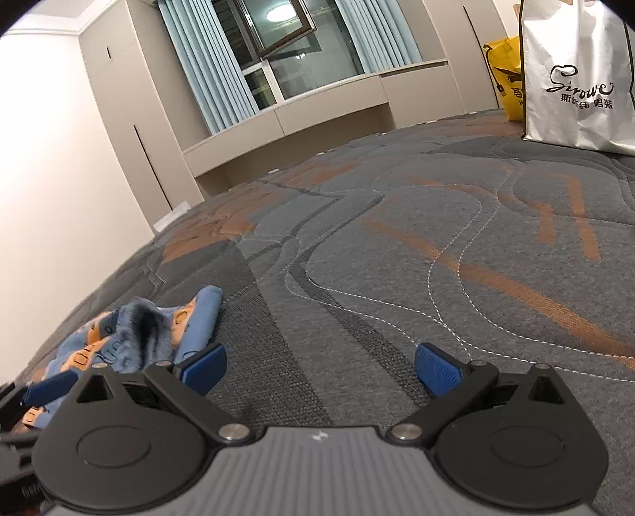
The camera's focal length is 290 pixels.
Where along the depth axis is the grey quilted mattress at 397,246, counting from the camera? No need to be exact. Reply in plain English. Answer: About 28 centimeters.
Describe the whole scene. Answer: A dark grey quilted surface with orange-brown patches and pale stitching fills most of the view, with a black and grey gripper with blue pads in the foreground. A crumpled blue and orange cloth lies at the left, and two bags stand at the upper right. Behind are pale cabinets, a white wall and an open window with blue curtains.
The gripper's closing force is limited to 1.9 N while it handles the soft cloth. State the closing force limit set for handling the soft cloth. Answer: The closing force limit is 1.9 N.
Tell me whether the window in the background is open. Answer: Yes, it is open.
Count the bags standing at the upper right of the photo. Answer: Two bags.
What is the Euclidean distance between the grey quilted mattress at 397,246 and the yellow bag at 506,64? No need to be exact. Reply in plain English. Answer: roughly 64 centimeters
